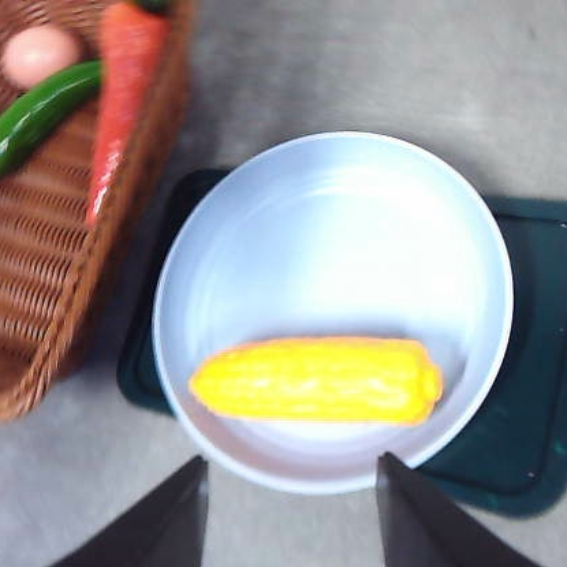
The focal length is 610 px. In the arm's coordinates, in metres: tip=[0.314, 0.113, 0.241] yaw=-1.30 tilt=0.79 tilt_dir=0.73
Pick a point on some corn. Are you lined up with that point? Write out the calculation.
Corn: at (316, 379)
Spot straight below the gripper: (462, 511)
Gap right in the picture ≈ -0.056 m
Gap up in the picture ≈ 0.059 m
Picture right, in the arm's axes = (cos(yaw), sin(yaw)) = (cos(-1.30), sin(-1.30)) = (0.267, -0.964)
Picture up, in the arm's axes = (-sin(yaw), cos(yaw)) = (0.964, 0.267)
Move = gap right × picture right + gap up × picture up = -0.056 × (0.267, -0.964) + 0.059 × (0.964, 0.267) = (0.042, 0.070) m
Goal = tip + move = (0.314, 0.113) + (0.042, 0.070) = (0.356, 0.183) m
Distance to move = √(0.042² + 0.070²) = 0.082 m
Lined up (within 0.02 m)? 0.082 ≥ 0.02, so no
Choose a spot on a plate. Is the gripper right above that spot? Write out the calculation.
Plate: at (335, 234)
Spot straight below the gripper: (462, 511)
Gap right in the picture ≈ -0.058 m
Gap up in the picture ≈ 0.156 m
Picture right, in the arm's axes = (cos(yaw), sin(yaw)) = (cos(-1.30), sin(-1.30)) = (0.267, -0.964)
Picture up, in the arm's axes = (-sin(yaw), cos(yaw)) = (0.964, 0.267)
Move = gap right × picture right + gap up × picture up = -0.058 × (0.267, -0.964) + 0.156 × (0.964, 0.267) = (0.135, 0.098) m
Goal = tip + move = (0.314, 0.113) + (0.135, 0.098) = (0.449, 0.211) m
Distance to move = √(0.135² + 0.098²) = 0.167 m
Lined up (within 0.02 m)? 0.167 ≥ 0.02, so no
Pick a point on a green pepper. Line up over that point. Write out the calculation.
Green pepper: at (33, 116)
Spot straight below the gripper: (462, 511)
Gap right in the picture ≈ -0.255 m
Gap up in the picture ≈ 0.258 m
Picture right, in the arm's axes = (cos(yaw), sin(yaw)) = (cos(-1.30), sin(-1.30)) = (0.267, -0.964)
Picture up, in the arm's axes = (-sin(yaw), cos(yaw)) = (0.964, 0.267)
Move = gap right × picture right + gap up × picture up = -0.255 × (0.267, -0.964) + 0.258 × (0.964, 0.267) = (0.181, 0.315) m
Goal = tip + move = (0.314, 0.113) + (0.181, 0.315) = (0.495, 0.428) m
Distance to move = √(0.181² + 0.315²) = 0.363 m
Lined up to begin with (within 0.02 m)? 0.363 ≥ 0.02, so no
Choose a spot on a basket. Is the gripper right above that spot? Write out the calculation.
Basket: at (8, 234)
Spot straight below the gripper: (462, 511)
Gap right in the picture ≈ -0.300 m
Gap up in the picture ≈ 0.192 m
Picture right, in the arm's axes = (cos(yaw), sin(yaw)) = (cos(-1.30), sin(-1.30)) = (0.267, -0.964)
Picture up, in the arm's axes = (-sin(yaw), cos(yaw)) = (0.964, 0.267)
Move = gap right × picture right + gap up × picture up = -0.300 × (0.267, -0.964) + 0.192 × (0.964, 0.267) = (0.105, 0.340) m
Goal = tip + move = (0.314, 0.113) + (0.105, 0.340) = (0.419, 0.453) m
Distance to move = √(0.105² + 0.340²) = 0.356 m
Lined up (within 0.02 m)? 0.356 ≥ 0.02, so no
